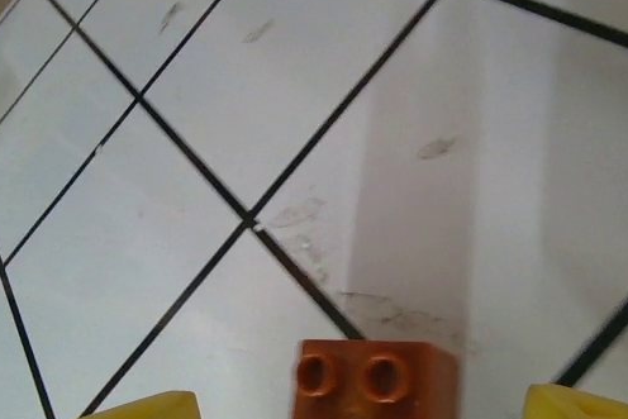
Input: How far apart are the jaw tips and the orange lego at pixel (375,414)? Use millimetres. Tell me briefly.
Output: Straight-line range from the fingertips to the orange lego at pixel (375,414): 5 mm.
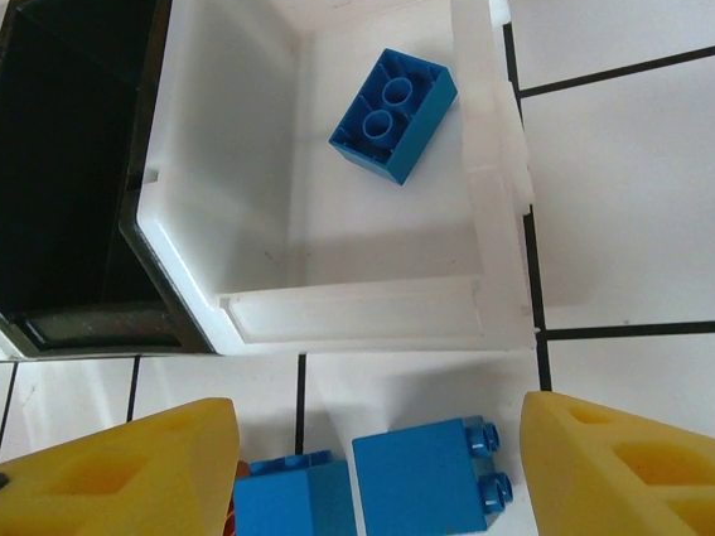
Input: How far apart are the jaw tips and the studded blue lego at pixel (406,95)? Use millimetres. Tell me briefly.
Output: Straight-line range from the fingertips to the studded blue lego at pixel (406,95): 154 mm.
